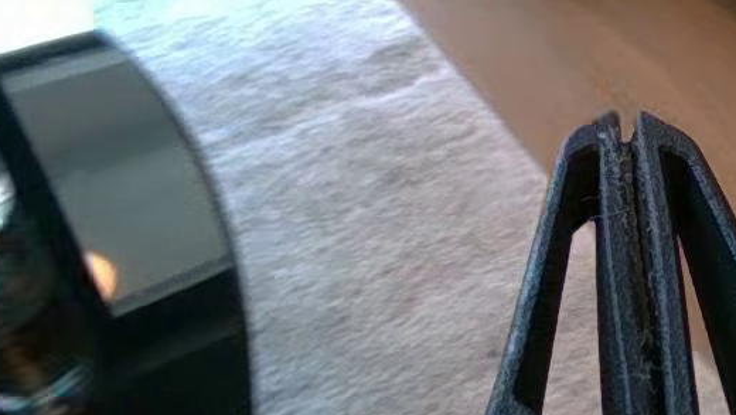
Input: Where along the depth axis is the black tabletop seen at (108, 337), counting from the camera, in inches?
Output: The depth is 17.5 inches.
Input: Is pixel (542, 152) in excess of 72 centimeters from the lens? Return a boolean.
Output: True
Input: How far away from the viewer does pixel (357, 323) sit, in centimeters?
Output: Estimated at 99.0 centimeters.
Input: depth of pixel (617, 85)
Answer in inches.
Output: Estimated at 48.5 inches.
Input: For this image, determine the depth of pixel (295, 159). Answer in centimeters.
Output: Depth: 116.6 centimeters.
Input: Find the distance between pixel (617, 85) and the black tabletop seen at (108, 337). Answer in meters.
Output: Somewhere around 0.937 meters.
